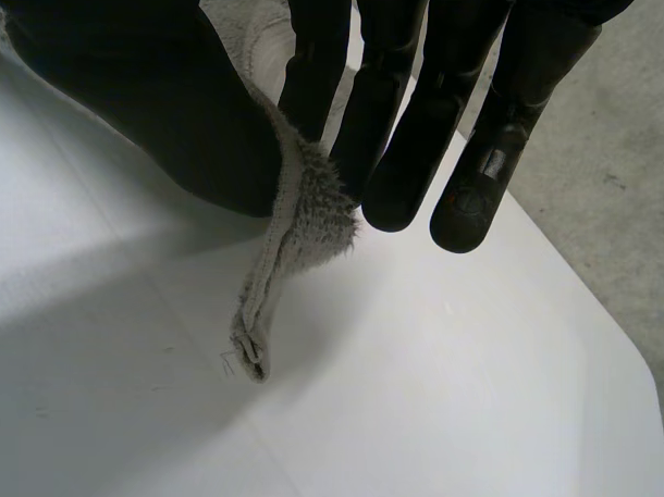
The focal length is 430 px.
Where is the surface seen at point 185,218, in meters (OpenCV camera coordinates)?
(-0.069, -0.015, 0.203)

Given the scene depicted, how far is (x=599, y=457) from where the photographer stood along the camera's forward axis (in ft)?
1.13

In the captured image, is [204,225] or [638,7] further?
[638,7]

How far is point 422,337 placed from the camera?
0.27m

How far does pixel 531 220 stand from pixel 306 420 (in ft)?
1.73

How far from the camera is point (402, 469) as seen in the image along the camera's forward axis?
0.21 metres

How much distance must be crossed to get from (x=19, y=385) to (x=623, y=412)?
50.4 centimetres

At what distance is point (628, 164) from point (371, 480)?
0.53 meters

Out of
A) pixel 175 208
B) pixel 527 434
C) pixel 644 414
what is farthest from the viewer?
pixel 644 414

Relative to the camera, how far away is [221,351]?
0.588ft

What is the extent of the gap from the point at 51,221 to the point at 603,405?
46.7cm

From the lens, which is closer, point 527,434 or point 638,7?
point 527,434

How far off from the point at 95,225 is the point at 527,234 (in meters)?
0.52

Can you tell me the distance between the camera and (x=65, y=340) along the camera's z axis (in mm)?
144

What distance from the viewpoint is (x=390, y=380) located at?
23.5cm

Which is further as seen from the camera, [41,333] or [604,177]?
[604,177]

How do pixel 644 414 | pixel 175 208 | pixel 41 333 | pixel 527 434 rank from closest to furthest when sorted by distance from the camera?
pixel 41 333 < pixel 175 208 < pixel 527 434 < pixel 644 414

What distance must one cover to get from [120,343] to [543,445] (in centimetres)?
28.6

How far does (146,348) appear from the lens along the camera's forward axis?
6.31 inches

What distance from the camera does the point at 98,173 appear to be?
0.605 ft

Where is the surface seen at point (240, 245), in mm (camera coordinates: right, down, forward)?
(-46, -2, 217)

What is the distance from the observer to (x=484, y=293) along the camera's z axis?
366 millimetres

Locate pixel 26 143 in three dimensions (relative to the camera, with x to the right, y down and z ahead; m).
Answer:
(-0.124, -0.043, 0.171)
